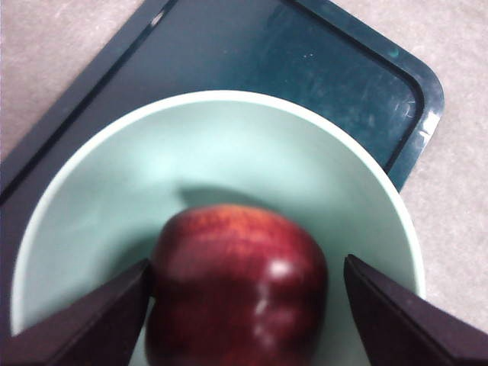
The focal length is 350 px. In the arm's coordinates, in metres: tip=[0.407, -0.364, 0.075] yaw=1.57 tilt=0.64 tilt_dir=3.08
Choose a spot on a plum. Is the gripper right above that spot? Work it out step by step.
Plum: pixel (236, 290)
Spot straight below the gripper: (252, 266)
Offset right in the image ≈ -0.005 m
Offset up in the image ≈ -0.007 m
Image right, in the arm's axes = (cos(yaw), sin(yaw)) = (cos(1.57), sin(1.57)) = (0.001, 1.000)
Image up, in the arm's axes = (-sin(yaw), cos(yaw)) = (-1.000, 0.001)
Move = offset right × image right + offset up × image up = -0.005 × (0.001, 1.000) + (-0.007) × (-1.000, 0.001) = (0.007, -0.005) m
Goal = tip + move = (0.407, -0.364) + (0.007, -0.005) = (0.414, -0.369) m
Distance to move = √(0.007² + (-0.005)²) = 0.009 m
Lined up (within 0.02 m)? 0.009 < 0.02, so yes
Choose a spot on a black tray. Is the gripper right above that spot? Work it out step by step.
Black tray: pixel (305, 53)
Spot straight below the gripper: (252, 266)
Offset right in the image ≈ 0.031 m
Offset up in the image ≈ 0.111 m
Image right, in the arm's axes = (cos(yaw), sin(yaw)) = (cos(1.57), sin(1.57)) = (0.001, 1.000)
Image up, in the arm's axes = (-sin(yaw), cos(yaw)) = (-1.000, 0.001)
Move = offset right × image right + offset up × image up = 0.031 × (0.001, 1.000) + 0.111 × (-1.000, 0.001) = (-0.111, 0.031) m
Goal = tip + move = (0.407, -0.364) + (-0.111, 0.031) = (0.296, -0.333) m
Distance to move = √((-0.111)² + 0.031²) = 0.115 m
Lined up (within 0.02 m)? 0.115 ≥ 0.02, so no
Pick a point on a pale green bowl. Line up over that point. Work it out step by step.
Pale green bowl: pixel (229, 137)
Spot straight below the gripper: (252, 266)
Offset right in the image ≈ -0.008 m
Offset up in the image ≈ 0.048 m
Image right, in the arm's axes = (cos(yaw), sin(yaw)) = (cos(1.57), sin(1.57)) = (0.001, 1.000)
Image up, in the arm's axes = (-sin(yaw), cos(yaw)) = (-1.000, 0.001)
Move = offset right × image right + offset up × image up = -0.008 × (0.001, 1.000) + 0.048 × (-1.000, 0.001) = (-0.048, -0.008) m
Goal = tip + move = (0.407, -0.364) + (-0.048, -0.008) = (0.359, -0.372) m
Distance to move = √((-0.048)² + (-0.008)²) = 0.049 m
Already lined up (within 0.02 m)? 0.049 ≥ 0.02, so no
